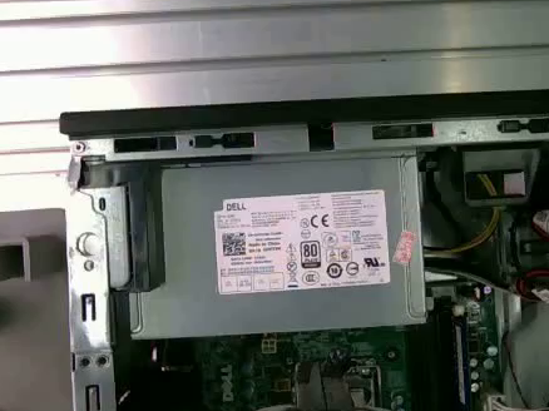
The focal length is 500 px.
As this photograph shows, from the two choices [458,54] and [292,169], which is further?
[458,54]

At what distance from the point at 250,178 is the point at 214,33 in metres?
0.200

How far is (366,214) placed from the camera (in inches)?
8.79

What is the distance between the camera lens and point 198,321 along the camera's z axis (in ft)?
0.737

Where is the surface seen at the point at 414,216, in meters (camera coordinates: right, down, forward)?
(0.063, 0.005, 0.223)

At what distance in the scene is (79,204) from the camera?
211 millimetres

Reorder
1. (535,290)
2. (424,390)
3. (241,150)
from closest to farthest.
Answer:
(241,150) < (535,290) < (424,390)

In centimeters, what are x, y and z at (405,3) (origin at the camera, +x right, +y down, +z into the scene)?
(10.2, -15.8, 37.7)

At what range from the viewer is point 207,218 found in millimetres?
224

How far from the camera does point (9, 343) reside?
377 millimetres

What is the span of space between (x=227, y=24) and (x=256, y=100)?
2.49 inches

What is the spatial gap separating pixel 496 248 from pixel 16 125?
0.371 metres

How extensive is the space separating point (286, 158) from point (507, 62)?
0.252 meters

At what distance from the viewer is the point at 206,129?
0.701ft

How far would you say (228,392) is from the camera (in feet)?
1.197

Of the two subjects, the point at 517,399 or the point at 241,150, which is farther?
the point at 517,399

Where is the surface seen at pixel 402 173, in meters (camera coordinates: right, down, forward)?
(0.058, -0.015, 0.223)

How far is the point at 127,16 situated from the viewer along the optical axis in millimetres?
380

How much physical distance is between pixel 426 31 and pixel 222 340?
0.280 meters

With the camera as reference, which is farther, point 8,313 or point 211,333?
point 8,313

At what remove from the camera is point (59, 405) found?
0.377 meters

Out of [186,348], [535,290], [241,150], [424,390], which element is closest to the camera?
[241,150]

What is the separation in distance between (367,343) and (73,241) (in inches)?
9.17
